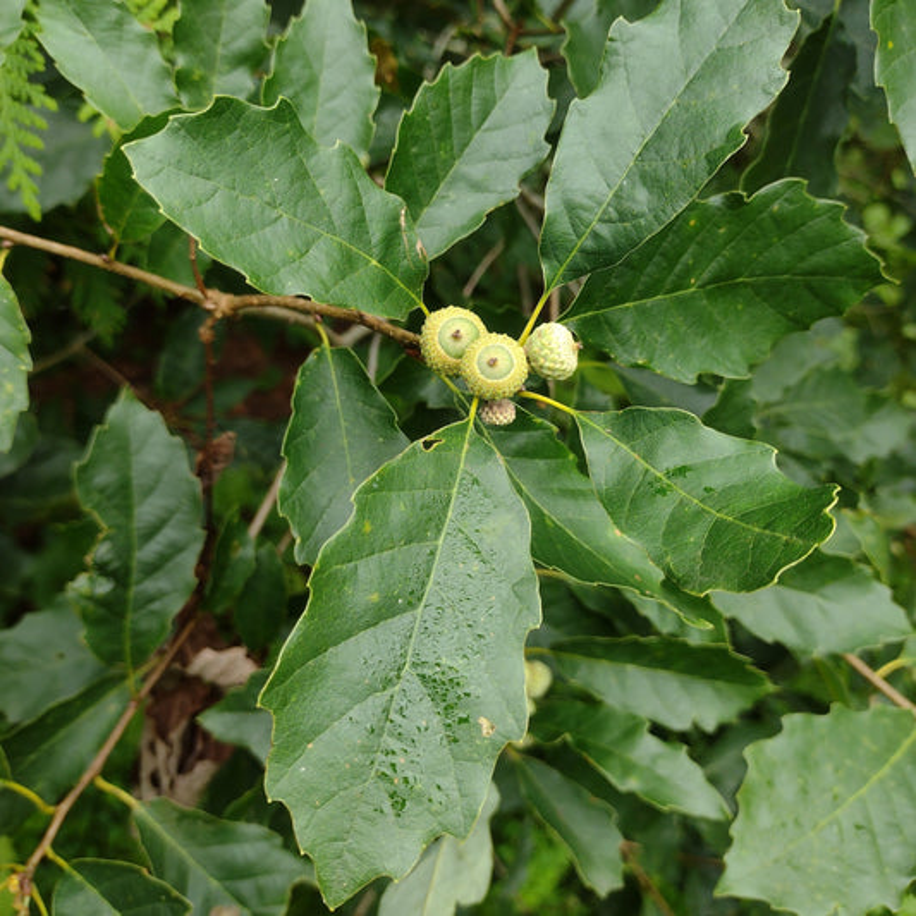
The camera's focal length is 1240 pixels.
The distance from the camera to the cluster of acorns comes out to 22.7 cm.
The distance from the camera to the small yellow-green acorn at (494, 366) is 22.7 cm.
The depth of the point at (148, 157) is 21.0 cm.
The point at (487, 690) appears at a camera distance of 21.4 cm.
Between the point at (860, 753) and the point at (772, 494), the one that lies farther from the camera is the point at (860, 753).
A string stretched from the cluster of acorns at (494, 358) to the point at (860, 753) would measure 14.8 cm.
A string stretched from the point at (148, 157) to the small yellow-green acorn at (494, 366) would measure 7.1 cm.
